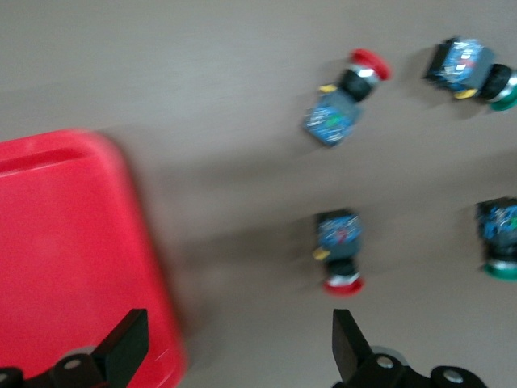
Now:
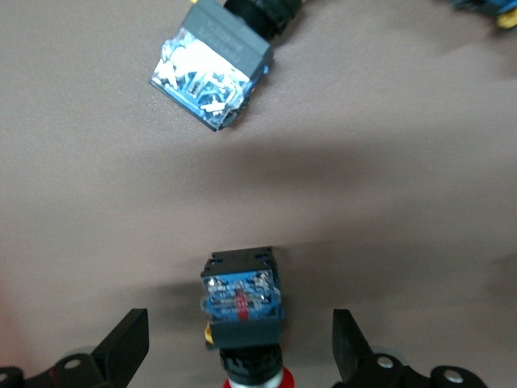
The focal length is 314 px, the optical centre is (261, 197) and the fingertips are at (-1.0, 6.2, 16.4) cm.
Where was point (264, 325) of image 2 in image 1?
[351, 246]
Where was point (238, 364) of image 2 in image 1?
[337, 268]
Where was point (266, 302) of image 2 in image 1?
[352, 234]
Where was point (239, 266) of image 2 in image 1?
[341, 215]
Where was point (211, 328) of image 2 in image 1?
[323, 250]
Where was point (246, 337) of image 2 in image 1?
[342, 253]
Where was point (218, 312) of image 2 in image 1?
[327, 241]
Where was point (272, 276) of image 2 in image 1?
[356, 219]
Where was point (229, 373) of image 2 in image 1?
[330, 274]
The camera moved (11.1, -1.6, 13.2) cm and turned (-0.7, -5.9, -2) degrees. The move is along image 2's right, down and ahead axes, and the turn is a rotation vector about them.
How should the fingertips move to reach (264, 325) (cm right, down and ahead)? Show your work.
Match in image 1: (351, 246)
Lens distortion: small
Without the rotation = (351, 246) rotated by (0.7, 5.9, 2) degrees = (385, 248)
Parallax in x = 385 - 264 = 121 px
Pixels from centre = 385 - 261 = 124 px
Depth = (focal length * move right - pixels from centre * move ahead) / parallax = (314 * 11.1 - 124 * 13.2) / 121 = (3485.4 - 1636.8) / 121 = 1848.6 / 121 = 15.3 cm
Right of the camera = (x - centre x) * depth / focal length = (264 - 261) * 15.3 / 314 = 0.1 cm
Down from the camera = (y - centre y) * depth / focal length = (325 - 197) * 15.3 / 314 = 6.2 cm
Offset = (right, down, depth) - fingertips = (0.1, 6.2, 15.3) - (-1.0, 6.2, 16.4) = (1.1, 0.0, -1.1) cm
Between the fingers? yes
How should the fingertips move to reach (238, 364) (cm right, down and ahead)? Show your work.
Match in image 1: (337, 268)
Lens distortion: small
Without the rotation = (337, 268) rotated by (0.7, 5.9, 2) degrees = (369, 269)
Parallax in x = 369 - 238 = 131 px
Pixels from centre = 369 - 261 = 108 px
Depth = (focal length * move right - pixels from centre * move ahead) / parallax = (314 * 11.1 - 108 * 13.2) / 131 = (3485.4 - 1425.6) / 131 = 2059.8 / 131 = 15.7 cm
Right of the camera = (x - centre x) * depth / focal length = (238 - 261) * 15.7 / 314 = -1.1 cm
Down from the camera = (y - centre y) * depth / focal length = (364 - 197) * 15.7 / 314 = 8.3 cm
Offset = (right, down, depth) - fingertips = (-1.1, 8.3, 15.7) - (-1.0, 6.2, 16.4) = (-0.1, 2.1, -0.7) cm
Between the fingers? no
